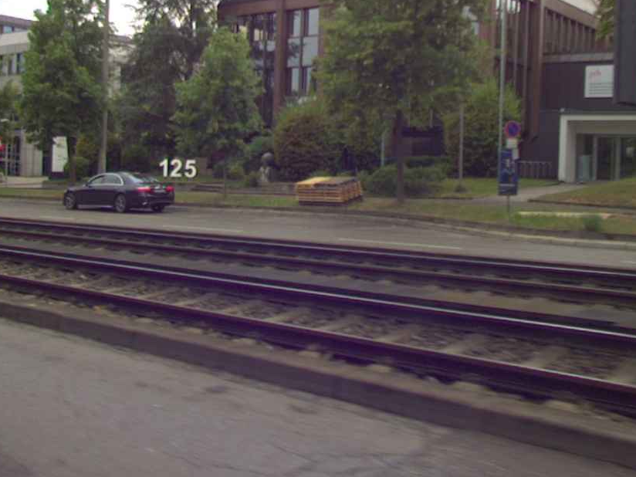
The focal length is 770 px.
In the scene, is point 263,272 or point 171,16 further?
point 171,16

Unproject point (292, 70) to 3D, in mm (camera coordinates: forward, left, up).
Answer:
(42375, 1443, 9134)

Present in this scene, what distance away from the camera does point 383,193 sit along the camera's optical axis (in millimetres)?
29891

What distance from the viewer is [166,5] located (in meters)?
41.9

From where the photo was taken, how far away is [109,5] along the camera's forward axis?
35107 millimetres

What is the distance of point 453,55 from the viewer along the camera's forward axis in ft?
75.3

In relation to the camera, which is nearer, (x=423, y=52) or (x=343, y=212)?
(x=423, y=52)

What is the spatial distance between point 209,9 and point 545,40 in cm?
1894

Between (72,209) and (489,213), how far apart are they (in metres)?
16.8

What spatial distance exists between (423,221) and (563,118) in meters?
16.9

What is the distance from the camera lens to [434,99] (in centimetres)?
2294

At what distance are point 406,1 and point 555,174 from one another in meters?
18.3

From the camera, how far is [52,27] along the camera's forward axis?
1340 inches

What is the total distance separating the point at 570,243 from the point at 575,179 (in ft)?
70.5

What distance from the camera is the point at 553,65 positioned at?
128 feet

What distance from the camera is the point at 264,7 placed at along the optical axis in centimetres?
4337

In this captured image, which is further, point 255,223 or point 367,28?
point 255,223

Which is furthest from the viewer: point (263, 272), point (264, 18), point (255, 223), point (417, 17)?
point (264, 18)

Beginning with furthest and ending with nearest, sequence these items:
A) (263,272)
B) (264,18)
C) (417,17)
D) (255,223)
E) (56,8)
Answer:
(264,18) → (56,8) → (255,223) → (417,17) → (263,272)

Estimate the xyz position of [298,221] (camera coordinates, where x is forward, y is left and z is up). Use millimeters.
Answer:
(25858, 692, 556)

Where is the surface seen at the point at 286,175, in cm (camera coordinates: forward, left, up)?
(3530, 148, 282)

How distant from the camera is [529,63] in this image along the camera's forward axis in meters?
39.3

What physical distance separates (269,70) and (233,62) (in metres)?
14.7
